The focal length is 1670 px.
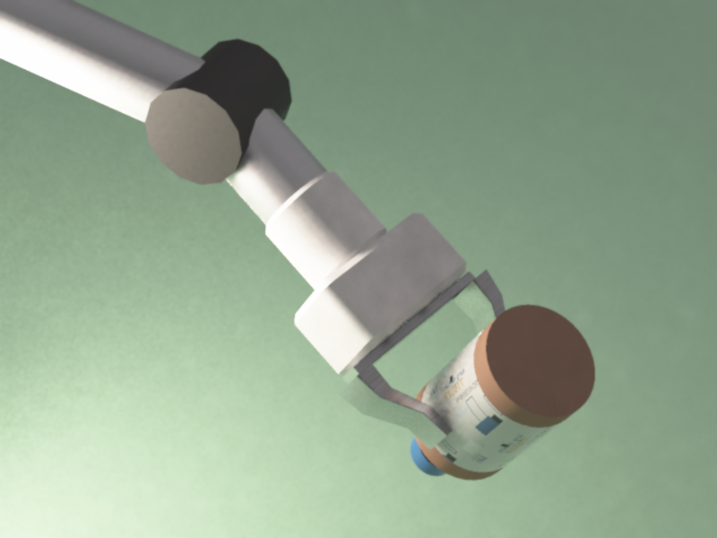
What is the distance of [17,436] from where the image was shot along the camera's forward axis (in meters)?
1.273

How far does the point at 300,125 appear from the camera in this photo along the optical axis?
1668 millimetres

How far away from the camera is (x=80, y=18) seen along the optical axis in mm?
953

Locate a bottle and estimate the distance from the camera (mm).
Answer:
[505, 392], 880 mm

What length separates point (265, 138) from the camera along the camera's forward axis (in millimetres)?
954

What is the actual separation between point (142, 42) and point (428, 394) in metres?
0.259

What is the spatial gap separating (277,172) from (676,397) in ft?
1.868

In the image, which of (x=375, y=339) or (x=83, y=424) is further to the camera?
(x=83, y=424)

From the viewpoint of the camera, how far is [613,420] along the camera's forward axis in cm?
136.5

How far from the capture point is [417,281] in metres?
0.944

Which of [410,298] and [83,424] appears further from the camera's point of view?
[83,424]

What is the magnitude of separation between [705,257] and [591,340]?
18.6 centimetres

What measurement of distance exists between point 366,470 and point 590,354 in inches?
16.08

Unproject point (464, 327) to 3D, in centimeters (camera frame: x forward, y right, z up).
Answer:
(144.1, 9.2, -5.1)

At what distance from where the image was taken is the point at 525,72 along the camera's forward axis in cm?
180.5

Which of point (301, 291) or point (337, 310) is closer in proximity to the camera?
point (337, 310)

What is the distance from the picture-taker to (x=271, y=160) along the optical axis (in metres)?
0.951

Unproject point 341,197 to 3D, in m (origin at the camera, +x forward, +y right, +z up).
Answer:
(0.951, -0.009, 0.041)
